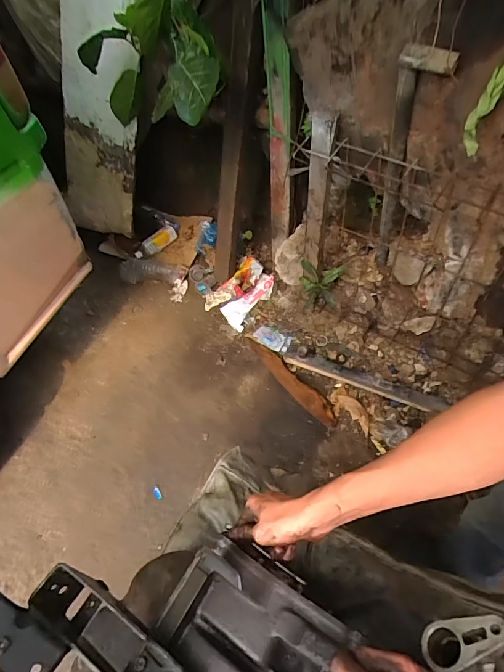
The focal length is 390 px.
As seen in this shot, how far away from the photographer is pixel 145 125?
4.603 feet

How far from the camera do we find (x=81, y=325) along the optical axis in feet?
5.044

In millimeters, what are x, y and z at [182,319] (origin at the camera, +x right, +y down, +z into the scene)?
(-271, -64, 1538)

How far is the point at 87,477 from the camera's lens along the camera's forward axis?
3.984ft

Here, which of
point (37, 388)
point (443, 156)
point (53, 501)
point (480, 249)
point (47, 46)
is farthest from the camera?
point (47, 46)

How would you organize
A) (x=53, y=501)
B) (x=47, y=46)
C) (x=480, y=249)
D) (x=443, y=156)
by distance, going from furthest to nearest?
(x=47, y=46)
(x=53, y=501)
(x=480, y=249)
(x=443, y=156)

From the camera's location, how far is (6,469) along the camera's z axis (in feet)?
4.113

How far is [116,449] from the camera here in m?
1.261

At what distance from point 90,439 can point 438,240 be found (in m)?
1.195

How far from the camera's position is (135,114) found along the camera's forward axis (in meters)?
1.359

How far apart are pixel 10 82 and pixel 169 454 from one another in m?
1.043

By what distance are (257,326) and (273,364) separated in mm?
196

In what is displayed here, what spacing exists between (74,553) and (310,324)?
1.000m

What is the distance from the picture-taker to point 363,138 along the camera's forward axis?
923mm

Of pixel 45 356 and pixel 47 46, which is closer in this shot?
pixel 45 356

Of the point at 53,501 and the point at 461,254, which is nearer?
the point at 461,254

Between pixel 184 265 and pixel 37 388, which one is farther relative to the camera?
pixel 184 265

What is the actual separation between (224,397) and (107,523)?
1.669 feet

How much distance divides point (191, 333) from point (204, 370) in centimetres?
17.4

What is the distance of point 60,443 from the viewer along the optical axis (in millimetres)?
1284

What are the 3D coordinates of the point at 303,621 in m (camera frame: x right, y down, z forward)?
(0.055, 0.302, 0.418)

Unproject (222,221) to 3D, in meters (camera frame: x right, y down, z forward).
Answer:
(-0.110, -0.431, 1.486)

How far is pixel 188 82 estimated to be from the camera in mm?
1032
